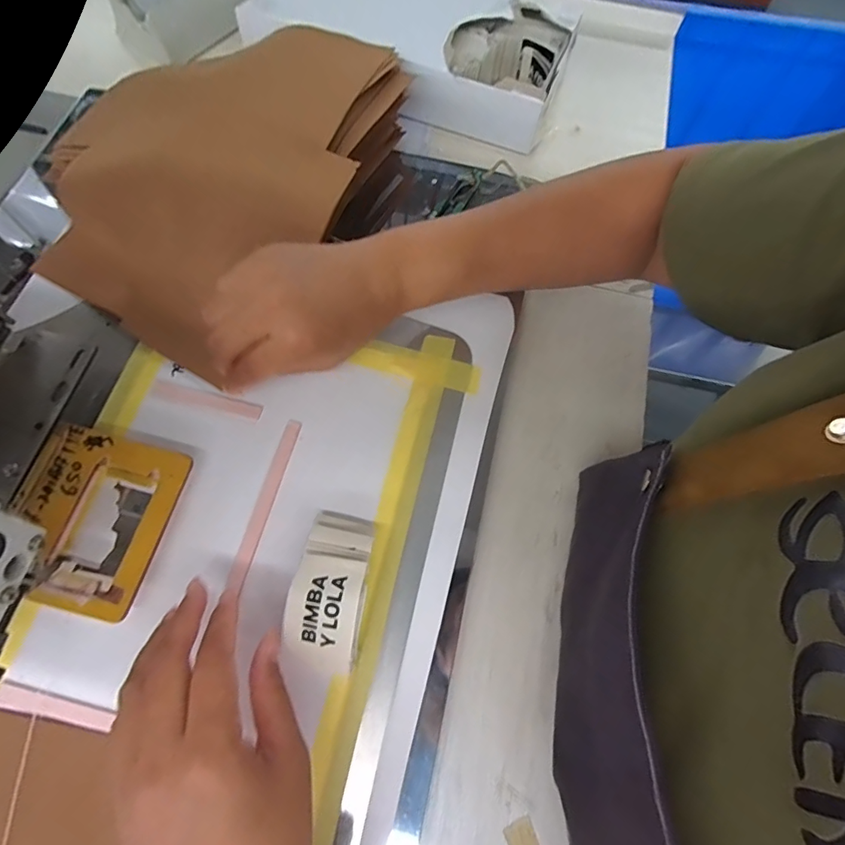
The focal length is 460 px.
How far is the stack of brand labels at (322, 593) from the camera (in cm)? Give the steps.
Endpoints: (338, 513), (314, 669)
Actual size: about 9.5 cm
Apparent size = sqrt((338 - 314)^2 + (669 - 513)^2) = 158 px
Depth = focal length * actual size / apparent size = 460 * 9.5 / 158 = 27.7 cm
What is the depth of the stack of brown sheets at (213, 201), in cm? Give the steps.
Endpoints: (369, 43), (143, 343)
Actual size: about 31.0 cm
Apparent size = sqrt((369 - 143)^2 + (343 - 43)^2) = 376 px
Depth = focal length * actual size / apparent size = 460 * 31.0 / 376 = 37.9 cm
